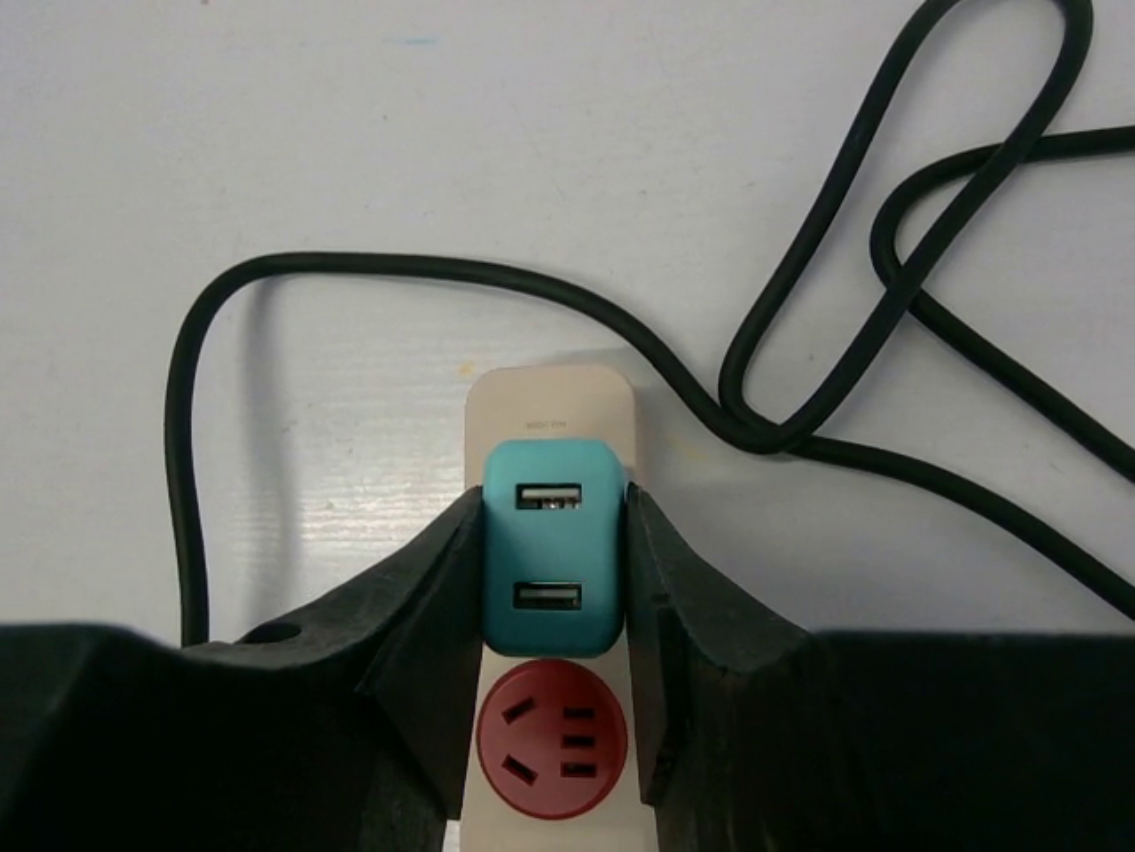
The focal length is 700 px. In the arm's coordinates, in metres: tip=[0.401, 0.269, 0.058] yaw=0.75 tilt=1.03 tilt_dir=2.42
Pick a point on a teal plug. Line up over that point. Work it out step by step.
Teal plug: at (552, 565)
Where the gripper would land: (556, 509)
Gap right in the picture ~ 0.003 m
Gap up in the picture ~ -0.011 m
Picture right, in the arm's axes = (cos(yaw), sin(yaw)) = (cos(0.75), sin(0.75)) = (0.732, 0.682)
Picture up, in the arm's axes = (-sin(yaw), cos(yaw)) = (-0.682, 0.732)
Move = gap right * picture right + gap up * picture up = 0.003 * (0.732, 0.682) + (-0.011) * (-0.682, 0.732) = (0.010, -0.006) m
New position = tip + move = (0.401, 0.269) + (0.010, -0.006) = (0.411, 0.263) m
Length of the move = sqrt(0.010**2 + (-0.006)**2) = 0.012 m
Lined up before moving (within 0.02 m)? 0.012 < 0.02, so yes
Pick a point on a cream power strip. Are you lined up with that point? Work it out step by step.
Cream power strip: at (550, 394)
Where the gripper would land: (556, 509)
Gap right in the picture ~ -0.008 m
Gap up in the picture ~ 0.029 m
Picture right, in the arm's axes = (cos(yaw), sin(yaw)) = (cos(0.75), sin(0.75)) = (0.732, 0.682)
Picture up, in the arm's axes = (-sin(yaw), cos(yaw)) = (-0.682, 0.732)
Move = gap right * picture right + gap up * picture up = -0.008 * (0.732, 0.682) + 0.029 * (-0.682, 0.732) = (-0.026, 0.016) m
New position = tip + move = (0.401, 0.269) + (-0.026, 0.016) = (0.375, 0.285) m
Length of the move = sqrt((-0.026)**2 + 0.016**2) = 0.031 m
Lined up (within 0.02 m)? 0.031 >= 0.02, so no
